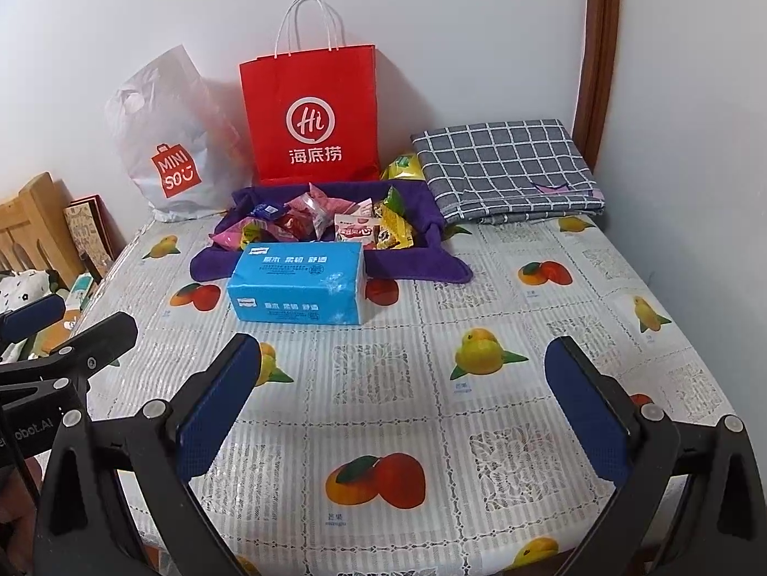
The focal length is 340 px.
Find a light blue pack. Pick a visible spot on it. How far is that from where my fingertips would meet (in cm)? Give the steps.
Where the fingertips would meet: pixel (406, 334), depth ≈ 12.9 cm
Light blue pack: pixel (306, 282), depth ≈ 35.5 cm
Forward = object depth - fingertip depth = 35.5 - 12.9 = 22.6 cm
Right of the fingertips ≈ -10.6 cm
Down from the fingertips ≈ 0.9 cm
Distance = √(forward² + right² + down²) = √(22.6² + (-10.6)² + 0.9²) = 25.0 cm
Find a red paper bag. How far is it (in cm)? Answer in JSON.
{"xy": [312, 108], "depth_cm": 52.6}
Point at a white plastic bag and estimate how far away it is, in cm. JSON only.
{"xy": [176, 142], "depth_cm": 48.0}
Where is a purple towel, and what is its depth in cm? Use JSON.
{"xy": [428, 262], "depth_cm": 43.7}
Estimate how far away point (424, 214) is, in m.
0.533
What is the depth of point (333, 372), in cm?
32.9
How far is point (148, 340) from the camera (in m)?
0.339
